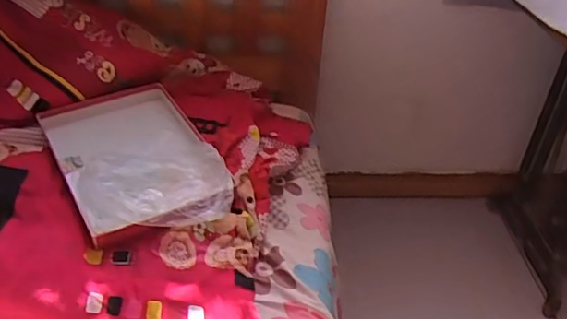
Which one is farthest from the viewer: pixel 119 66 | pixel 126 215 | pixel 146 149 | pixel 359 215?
pixel 359 215

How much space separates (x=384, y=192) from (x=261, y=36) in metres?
0.62

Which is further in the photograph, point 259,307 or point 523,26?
point 523,26

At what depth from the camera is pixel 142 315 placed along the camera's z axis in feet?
2.55

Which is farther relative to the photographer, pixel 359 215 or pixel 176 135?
pixel 359 215

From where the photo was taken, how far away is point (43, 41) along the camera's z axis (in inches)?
41.34

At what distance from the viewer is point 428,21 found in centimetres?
138.6

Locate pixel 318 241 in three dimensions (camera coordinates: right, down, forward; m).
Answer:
(0.060, 0.143, 0.965)

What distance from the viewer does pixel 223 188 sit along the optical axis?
2.922 feet

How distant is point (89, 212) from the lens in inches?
33.41

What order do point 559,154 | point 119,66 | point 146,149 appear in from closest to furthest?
point 146,149 < point 119,66 < point 559,154

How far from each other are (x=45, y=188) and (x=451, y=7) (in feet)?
3.42

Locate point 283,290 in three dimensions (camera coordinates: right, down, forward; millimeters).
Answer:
(1, 204, 858)

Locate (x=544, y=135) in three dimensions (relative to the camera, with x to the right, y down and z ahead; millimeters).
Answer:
(669, -60, 1417)

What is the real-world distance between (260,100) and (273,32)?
192mm

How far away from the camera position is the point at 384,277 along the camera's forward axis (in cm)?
145.6

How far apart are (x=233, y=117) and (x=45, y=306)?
48.2cm

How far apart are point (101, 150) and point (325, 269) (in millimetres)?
427

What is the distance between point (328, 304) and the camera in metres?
0.86

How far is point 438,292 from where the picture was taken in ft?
4.69

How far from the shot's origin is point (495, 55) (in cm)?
152.7

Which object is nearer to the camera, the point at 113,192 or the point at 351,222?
the point at 113,192

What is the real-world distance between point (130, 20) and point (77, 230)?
463 millimetres
